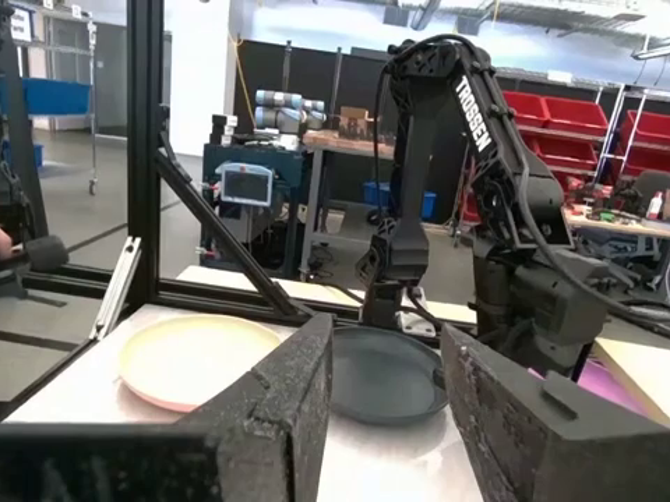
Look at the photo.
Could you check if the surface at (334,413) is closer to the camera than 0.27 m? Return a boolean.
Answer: False
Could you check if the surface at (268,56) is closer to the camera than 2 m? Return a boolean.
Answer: False
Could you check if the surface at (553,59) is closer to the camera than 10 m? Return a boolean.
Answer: True
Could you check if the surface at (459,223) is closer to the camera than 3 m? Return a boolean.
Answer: False
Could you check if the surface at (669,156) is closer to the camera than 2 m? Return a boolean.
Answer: False
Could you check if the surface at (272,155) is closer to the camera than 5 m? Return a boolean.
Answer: True
